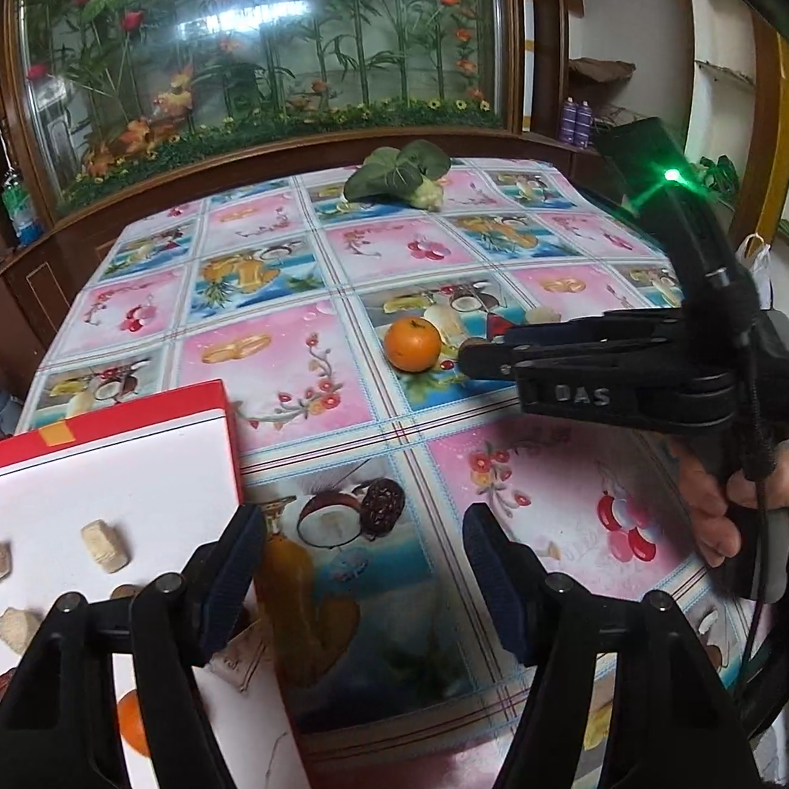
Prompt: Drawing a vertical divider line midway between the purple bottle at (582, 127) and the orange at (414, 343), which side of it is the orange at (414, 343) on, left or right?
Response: left

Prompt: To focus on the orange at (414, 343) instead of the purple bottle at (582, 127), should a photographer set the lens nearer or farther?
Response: nearer

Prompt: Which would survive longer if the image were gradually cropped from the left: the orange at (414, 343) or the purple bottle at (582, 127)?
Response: the purple bottle

